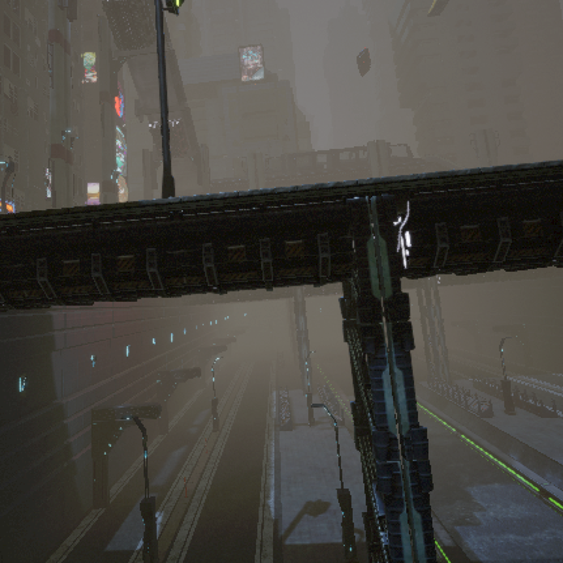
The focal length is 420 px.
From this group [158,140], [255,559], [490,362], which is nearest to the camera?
[255,559]

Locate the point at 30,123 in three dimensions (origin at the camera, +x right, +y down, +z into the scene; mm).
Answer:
(-23514, -14844, 35842)

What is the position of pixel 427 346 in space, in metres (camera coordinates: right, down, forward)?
(15.45, 6.72, 47.63)

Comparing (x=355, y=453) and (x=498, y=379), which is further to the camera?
(x=498, y=379)

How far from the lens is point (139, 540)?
18671 millimetres

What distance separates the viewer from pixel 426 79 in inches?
2834

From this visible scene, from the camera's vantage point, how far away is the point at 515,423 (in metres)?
32.2

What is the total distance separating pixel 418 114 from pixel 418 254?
77285mm

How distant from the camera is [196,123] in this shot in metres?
74.6

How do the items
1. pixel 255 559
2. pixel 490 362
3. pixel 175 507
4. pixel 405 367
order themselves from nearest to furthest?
pixel 405 367, pixel 255 559, pixel 175 507, pixel 490 362

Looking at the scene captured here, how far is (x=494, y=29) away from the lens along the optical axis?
238 ft

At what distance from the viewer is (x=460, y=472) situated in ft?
89.1

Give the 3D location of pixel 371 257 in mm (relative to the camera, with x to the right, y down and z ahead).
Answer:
(2070, -610, 10093)

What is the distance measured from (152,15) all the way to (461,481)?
43.2 m

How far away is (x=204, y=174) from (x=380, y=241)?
43929 mm

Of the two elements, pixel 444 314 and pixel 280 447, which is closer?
pixel 280 447

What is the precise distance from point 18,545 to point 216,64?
7648cm

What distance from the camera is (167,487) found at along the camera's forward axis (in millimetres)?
23847

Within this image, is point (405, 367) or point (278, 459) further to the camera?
point (278, 459)

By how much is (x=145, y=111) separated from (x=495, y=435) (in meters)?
44.0

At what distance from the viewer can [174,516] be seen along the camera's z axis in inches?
810

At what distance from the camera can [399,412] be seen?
10.0 m

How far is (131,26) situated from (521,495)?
43710 millimetres
